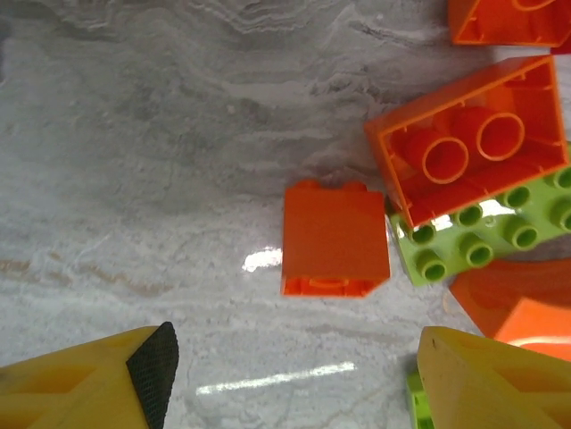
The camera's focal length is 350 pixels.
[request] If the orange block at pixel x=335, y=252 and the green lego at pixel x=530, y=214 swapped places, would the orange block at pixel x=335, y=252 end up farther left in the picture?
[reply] no
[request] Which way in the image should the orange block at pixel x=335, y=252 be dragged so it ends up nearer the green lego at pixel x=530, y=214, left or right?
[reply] right
